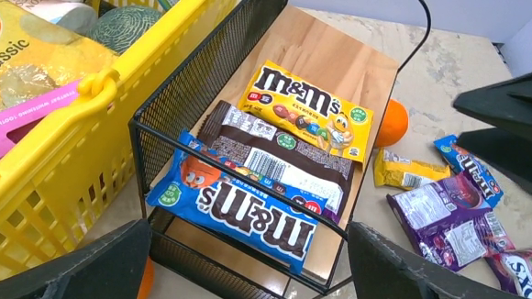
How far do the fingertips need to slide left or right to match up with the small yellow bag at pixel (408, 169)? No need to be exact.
right by 22 centimetres
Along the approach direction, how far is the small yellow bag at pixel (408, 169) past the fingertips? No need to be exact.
28 centimetres
